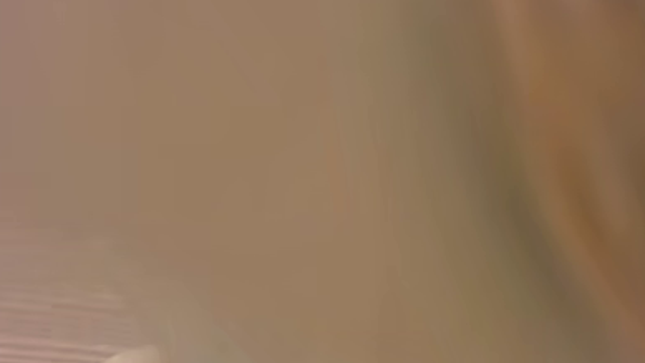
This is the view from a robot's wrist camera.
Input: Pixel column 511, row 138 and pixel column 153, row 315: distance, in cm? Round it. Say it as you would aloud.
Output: Fifteen centimetres
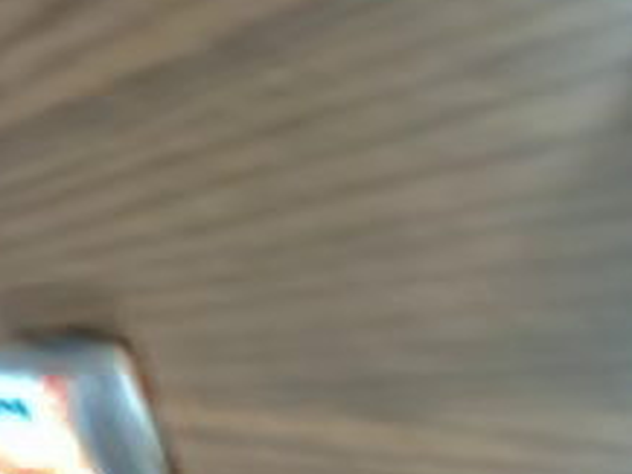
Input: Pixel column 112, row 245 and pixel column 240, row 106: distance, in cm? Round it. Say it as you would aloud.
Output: Seven centimetres
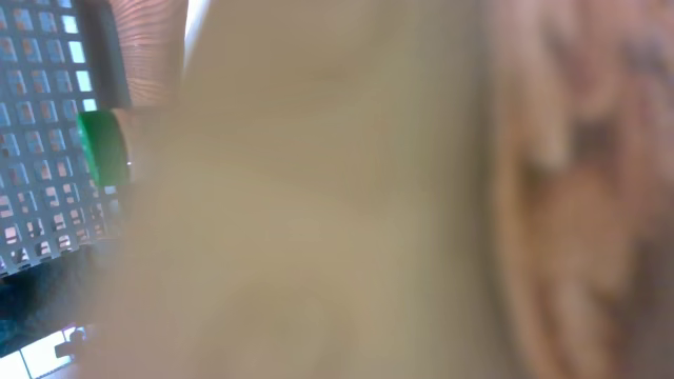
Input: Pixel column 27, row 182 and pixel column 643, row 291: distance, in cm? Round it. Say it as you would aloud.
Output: Fifty-seven centimetres
